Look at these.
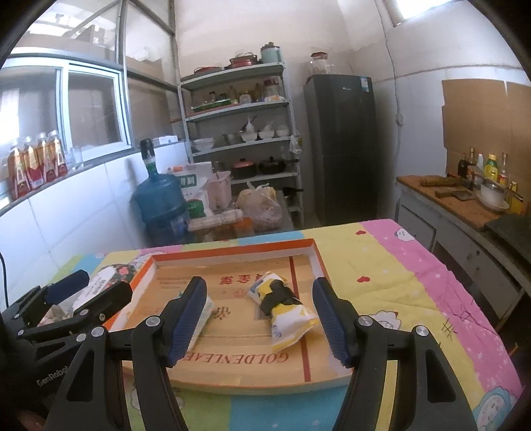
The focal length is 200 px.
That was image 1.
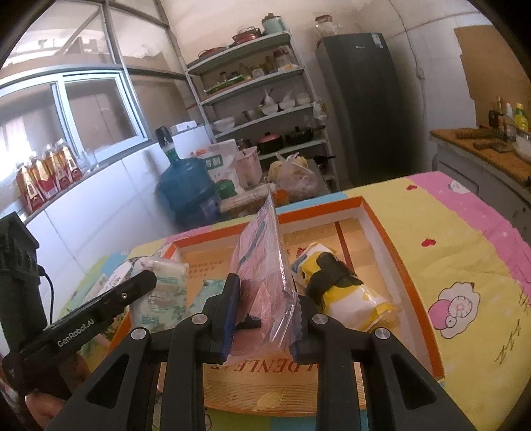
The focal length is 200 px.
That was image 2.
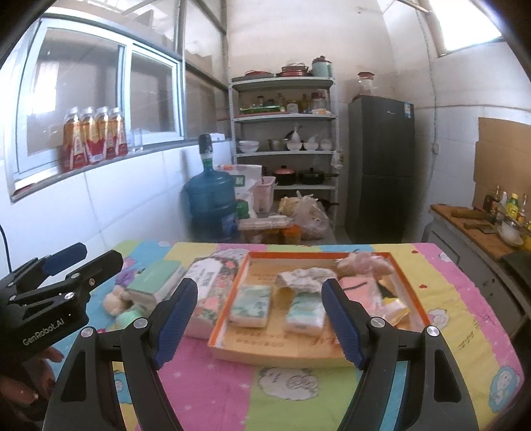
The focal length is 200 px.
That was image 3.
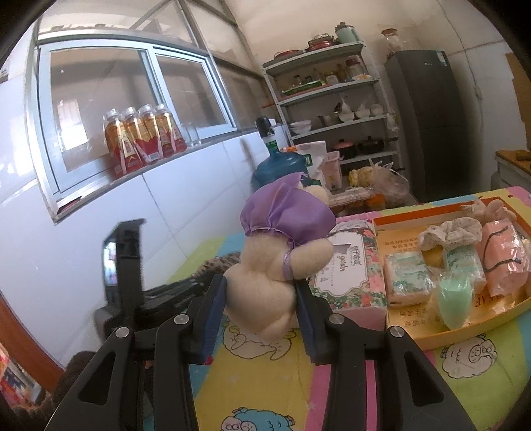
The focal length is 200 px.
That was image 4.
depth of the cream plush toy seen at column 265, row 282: 11 centimeters
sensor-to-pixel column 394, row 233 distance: 29 centimeters
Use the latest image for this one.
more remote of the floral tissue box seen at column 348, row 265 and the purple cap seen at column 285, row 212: the floral tissue box
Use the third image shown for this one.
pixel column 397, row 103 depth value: 124 centimeters
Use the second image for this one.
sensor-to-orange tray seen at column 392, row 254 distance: 16 centimeters
